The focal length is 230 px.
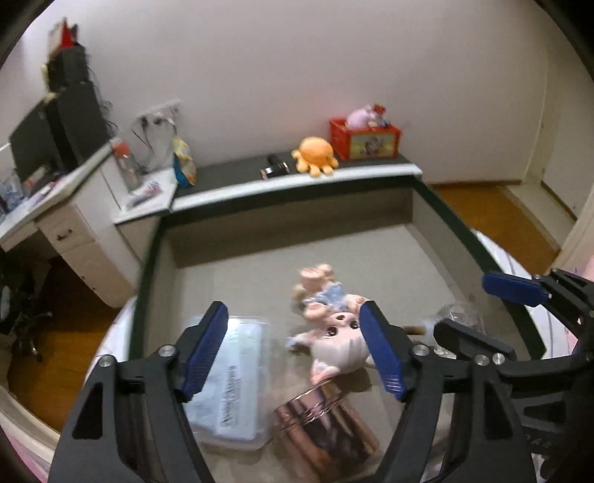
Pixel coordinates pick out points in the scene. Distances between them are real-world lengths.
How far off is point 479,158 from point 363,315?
222.0 cm

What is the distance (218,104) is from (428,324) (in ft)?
3.754

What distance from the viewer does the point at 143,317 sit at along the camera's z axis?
0.133 m

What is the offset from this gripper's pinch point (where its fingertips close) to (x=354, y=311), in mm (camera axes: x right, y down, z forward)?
(41, 8, 10)

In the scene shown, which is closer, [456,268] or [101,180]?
[456,268]

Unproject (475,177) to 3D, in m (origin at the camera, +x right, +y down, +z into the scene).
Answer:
(1.691, -0.620, 1.536)

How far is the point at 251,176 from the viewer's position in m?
0.966

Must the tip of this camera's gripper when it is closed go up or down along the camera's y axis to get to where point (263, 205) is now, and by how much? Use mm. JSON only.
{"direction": "up", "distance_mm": 72}

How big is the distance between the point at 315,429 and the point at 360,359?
0.168 feet

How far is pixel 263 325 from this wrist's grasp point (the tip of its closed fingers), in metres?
0.028

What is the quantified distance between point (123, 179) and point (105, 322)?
2.556 feet

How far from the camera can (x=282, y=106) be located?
0.982m

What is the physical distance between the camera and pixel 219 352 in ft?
0.419

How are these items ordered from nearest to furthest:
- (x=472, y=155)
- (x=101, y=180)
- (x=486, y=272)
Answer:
(x=486, y=272), (x=101, y=180), (x=472, y=155)

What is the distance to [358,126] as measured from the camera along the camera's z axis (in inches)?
37.58

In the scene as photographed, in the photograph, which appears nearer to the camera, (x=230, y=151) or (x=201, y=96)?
(x=201, y=96)

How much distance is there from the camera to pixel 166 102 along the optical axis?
0.820 metres

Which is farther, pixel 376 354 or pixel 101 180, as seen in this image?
pixel 101 180

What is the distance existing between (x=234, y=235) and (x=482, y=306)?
0.813 ft

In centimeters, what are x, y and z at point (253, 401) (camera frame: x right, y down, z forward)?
(-2.2, 8.9, 10.7)

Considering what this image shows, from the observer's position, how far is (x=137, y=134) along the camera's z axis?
0.865 m

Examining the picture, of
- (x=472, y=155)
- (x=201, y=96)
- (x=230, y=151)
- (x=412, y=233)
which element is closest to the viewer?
(x=412, y=233)

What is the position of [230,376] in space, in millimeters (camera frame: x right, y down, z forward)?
(-36, 79, 117)

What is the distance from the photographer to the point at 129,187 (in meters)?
0.920

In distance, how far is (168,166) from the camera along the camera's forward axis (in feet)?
3.407

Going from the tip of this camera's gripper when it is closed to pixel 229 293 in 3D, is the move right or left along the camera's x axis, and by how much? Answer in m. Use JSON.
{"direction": "left", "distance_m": 0.055}

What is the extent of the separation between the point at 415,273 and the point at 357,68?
117.5 cm
